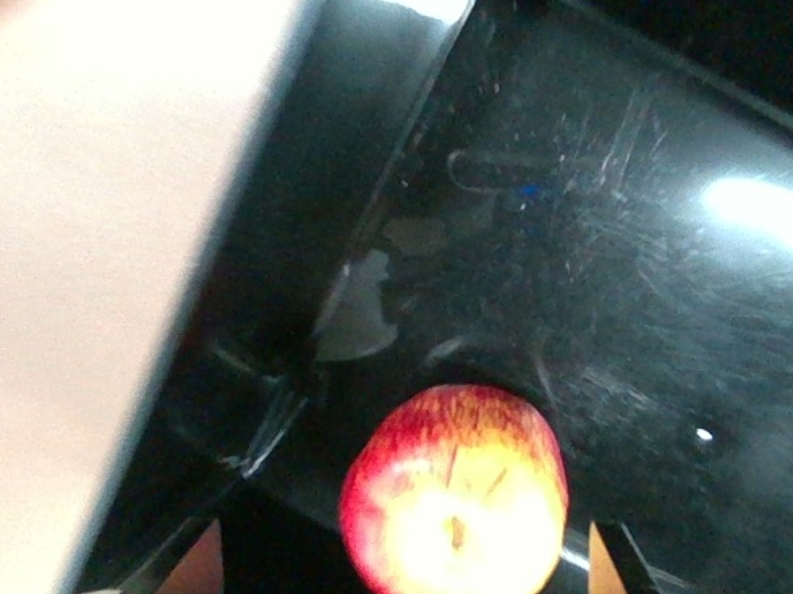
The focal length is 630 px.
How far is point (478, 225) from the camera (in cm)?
22.7
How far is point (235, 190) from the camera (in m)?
0.134
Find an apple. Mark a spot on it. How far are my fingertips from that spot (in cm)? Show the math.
Where the fingertips would meet: at (406, 556), depth: about 16.4 cm
Apple: at (452, 499), depth: about 18.2 cm
Ahead = object depth - fingertip depth = 18.2 - 16.4 = 1.8 cm
Right of the fingertips: about 1.2 cm
Down from the fingertips: about -1.0 cm
Total distance = sqrt(ahead^2 + right^2 + down^2) = sqrt(1.8^2 + 1.2^2 + (-1.0)^2) = 2.4 cm
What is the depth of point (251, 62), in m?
0.228
